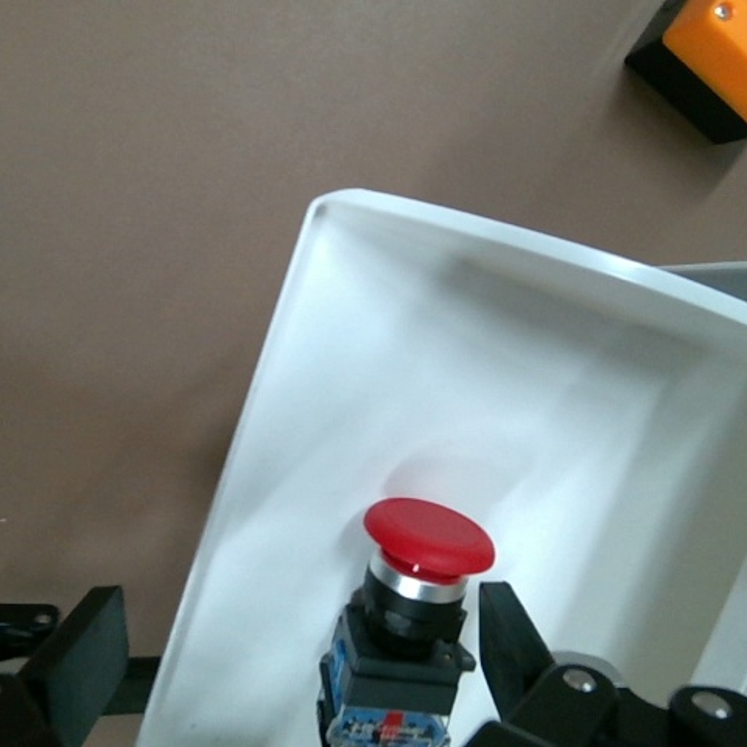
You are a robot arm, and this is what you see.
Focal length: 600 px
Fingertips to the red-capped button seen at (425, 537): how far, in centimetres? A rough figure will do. Roughly 4 cm.
